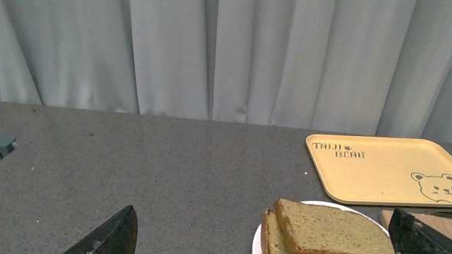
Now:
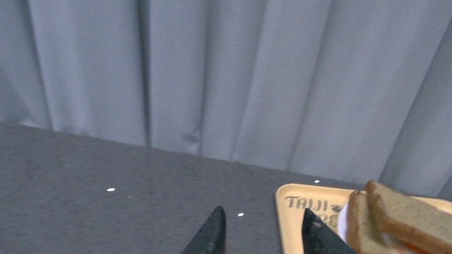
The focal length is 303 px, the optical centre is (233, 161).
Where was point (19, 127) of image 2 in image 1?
[115, 114]
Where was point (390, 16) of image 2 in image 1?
[372, 15]
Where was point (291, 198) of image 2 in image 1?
[316, 143]
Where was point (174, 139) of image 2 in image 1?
[228, 112]
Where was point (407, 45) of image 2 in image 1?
[386, 33]
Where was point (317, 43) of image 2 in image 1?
[326, 36]
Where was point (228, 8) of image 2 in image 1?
[266, 18]
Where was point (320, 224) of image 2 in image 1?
on the gripper
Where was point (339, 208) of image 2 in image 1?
[349, 148]
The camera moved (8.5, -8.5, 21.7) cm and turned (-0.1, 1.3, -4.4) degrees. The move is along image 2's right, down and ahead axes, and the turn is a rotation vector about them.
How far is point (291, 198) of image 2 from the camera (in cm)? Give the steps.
In image 1: (316, 143)
Lens distortion: small
With the camera's turn undone = (316, 143) rotated by (0.1, -1.3, 4.4) degrees = (310, 149)
Parallax in y = 149 - 198 = -49 px
Pixels from centre = 149 - 161 = -12 px
Depth = (focal length * move down - pixels from centre * move ahead) / parallax = (303 * (-8.5) - (-12) * 21.7) / (-49) = (-2575.5 - (-260.4)) / (-49) = -2315.1 / (-49) = 47.2 cm
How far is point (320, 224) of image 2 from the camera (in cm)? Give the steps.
In image 1: it moves with the camera, so can't triangulate
Depth ≈ 8.7 cm
